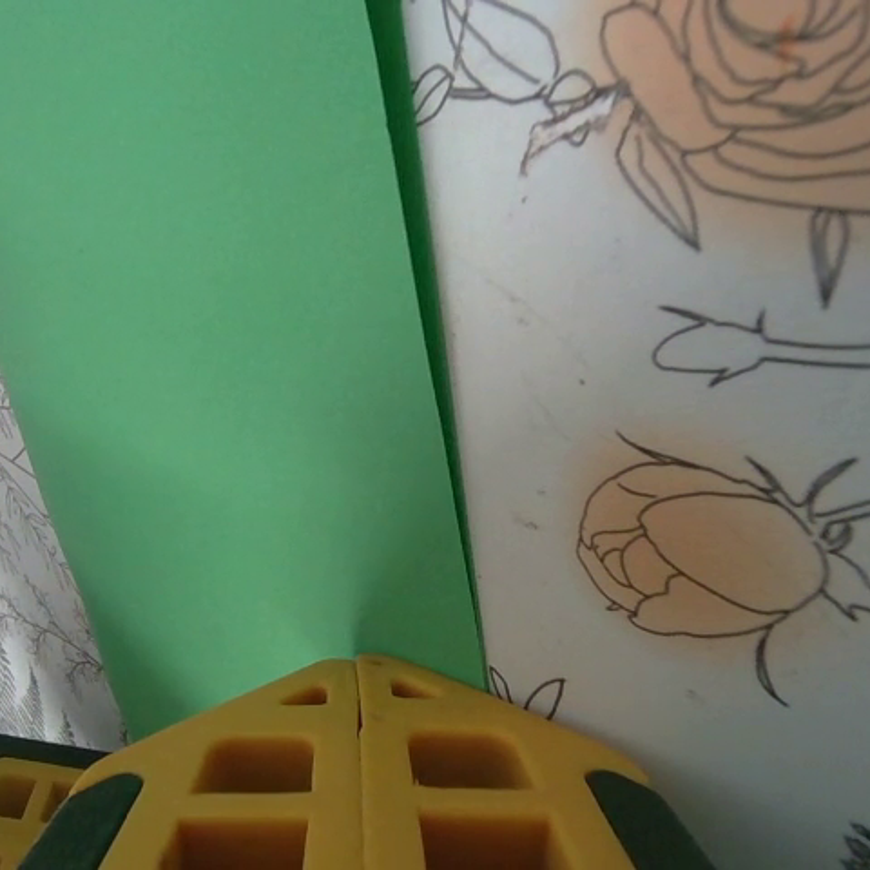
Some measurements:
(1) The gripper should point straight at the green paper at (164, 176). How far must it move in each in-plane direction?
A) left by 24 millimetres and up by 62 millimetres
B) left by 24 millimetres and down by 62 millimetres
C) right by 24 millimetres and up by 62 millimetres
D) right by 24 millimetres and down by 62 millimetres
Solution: A)
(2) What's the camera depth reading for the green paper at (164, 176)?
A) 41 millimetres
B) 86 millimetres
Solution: B)
